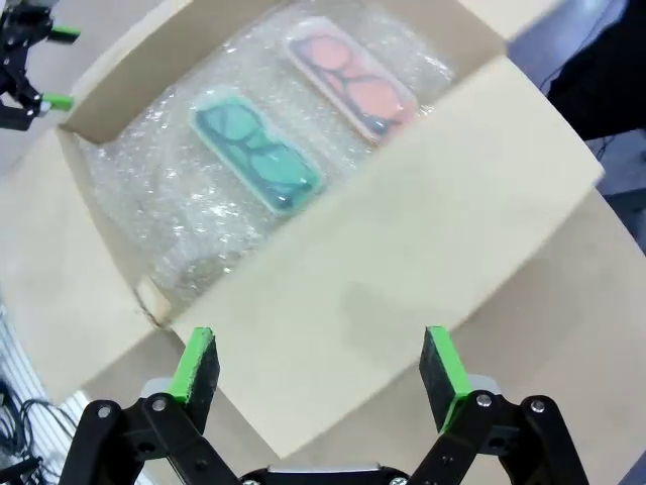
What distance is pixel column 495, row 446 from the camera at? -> About 8.9 centimetres.
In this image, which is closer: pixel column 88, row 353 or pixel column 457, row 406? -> Pixel column 457, row 406.
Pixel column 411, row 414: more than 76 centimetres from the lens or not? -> No.
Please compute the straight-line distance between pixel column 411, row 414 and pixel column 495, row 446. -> About 25.0 centimetres.
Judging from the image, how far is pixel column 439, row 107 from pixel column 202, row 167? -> About 23.7 centimetres.
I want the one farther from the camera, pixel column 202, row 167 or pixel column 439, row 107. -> Pixel column 202, row 167.
